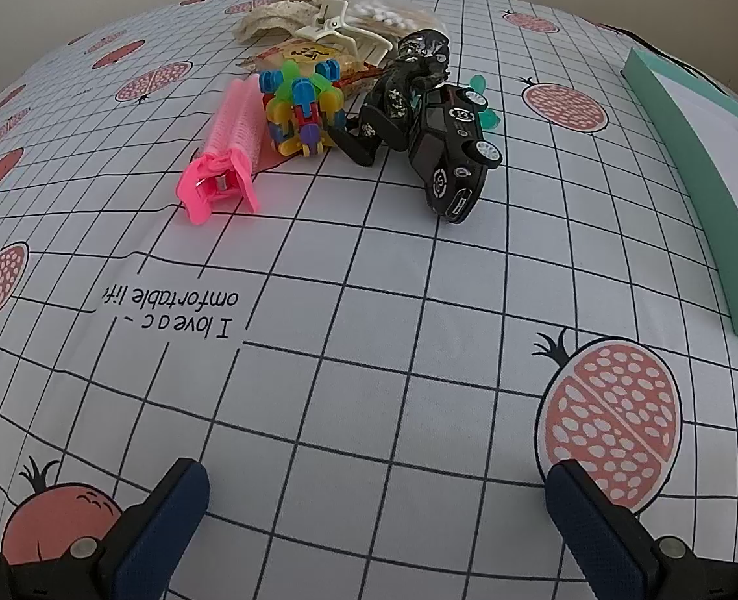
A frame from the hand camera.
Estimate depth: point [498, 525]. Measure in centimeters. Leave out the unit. 9.8
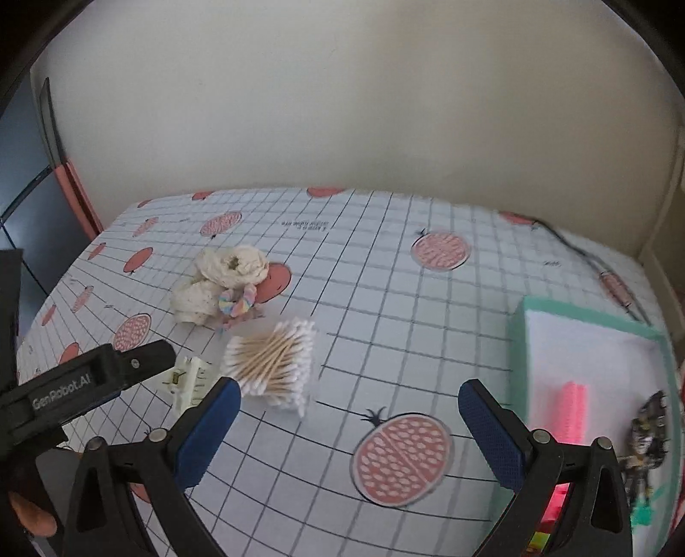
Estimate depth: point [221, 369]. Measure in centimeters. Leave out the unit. 17.2
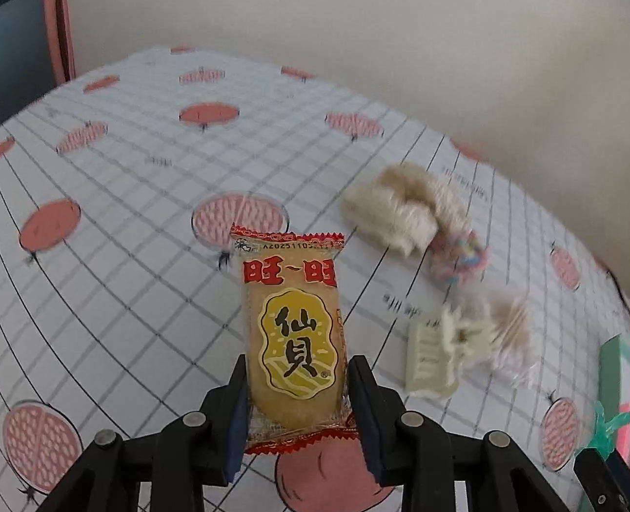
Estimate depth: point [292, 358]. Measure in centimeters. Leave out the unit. 10.0
